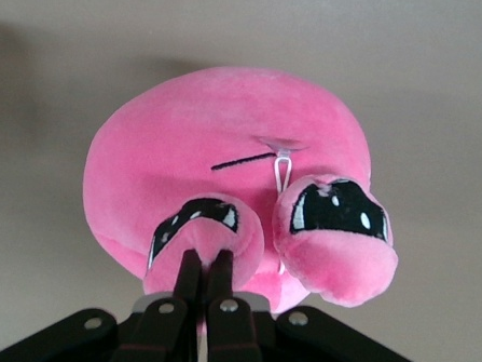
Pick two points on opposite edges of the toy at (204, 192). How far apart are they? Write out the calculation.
True size ≈ 17.2 cm
Endpoints: (84, 203), (369, 179)
Size in pixels = √((369 − 84)² + (203 − 179)²) = 286 px
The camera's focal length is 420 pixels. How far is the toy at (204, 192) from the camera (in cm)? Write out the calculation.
Distance from the camera = focal length × true size / size in pixels = 420 × 17.2 / 286 = 25.3 cm
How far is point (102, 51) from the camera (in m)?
0.504
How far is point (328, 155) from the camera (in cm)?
23.1
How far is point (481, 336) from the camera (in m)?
0.592
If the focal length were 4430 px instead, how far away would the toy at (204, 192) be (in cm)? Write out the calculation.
Distance from the camera = focal length × true size / size in pixels = 4430 × 17.2 / 286 = 266.4 cm
